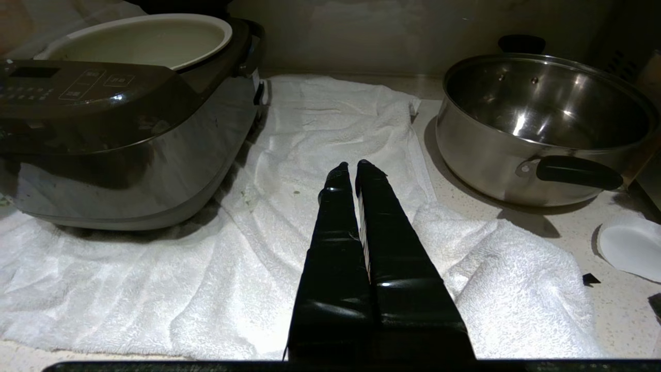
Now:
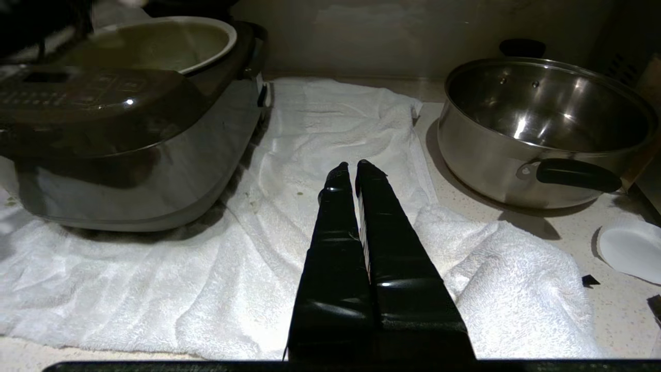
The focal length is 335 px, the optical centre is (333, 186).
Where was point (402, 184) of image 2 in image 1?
[400, 182]
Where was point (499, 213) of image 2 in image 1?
[498, 211]
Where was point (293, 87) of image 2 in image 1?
[290, 84]
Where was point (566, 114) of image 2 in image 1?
[565, 111]
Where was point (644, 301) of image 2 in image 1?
[645, 300]
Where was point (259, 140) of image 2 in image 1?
[255, 138]
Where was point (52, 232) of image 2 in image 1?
[45, 232]
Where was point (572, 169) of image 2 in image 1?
[573, 167]
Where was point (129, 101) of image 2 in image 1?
[117, 97]
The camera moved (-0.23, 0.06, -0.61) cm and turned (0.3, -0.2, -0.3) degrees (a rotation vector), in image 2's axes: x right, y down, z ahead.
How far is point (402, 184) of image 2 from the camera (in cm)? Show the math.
In image 1: (400, 182)
Lens distortion: small
With the camera's turn undone = (400, 182) rotated by (-0.3, 0.2, 0.3) degrees = (401, 184)
Parallax in x = 401 - 402 = -1 px, too small to triangulate
Depth ≈ 49.3 cm
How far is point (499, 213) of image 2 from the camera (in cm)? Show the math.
In image 1: (498, 211)
Lens distortion: small
With the camera's turn undone = (498, 211) rotated by (-0.3, 0.2, 0.3) degrees = (499, 214)
Parallax in y = 214 - 213 = 1 px, too small to triangulate
Depth ≈ 47.6 cm
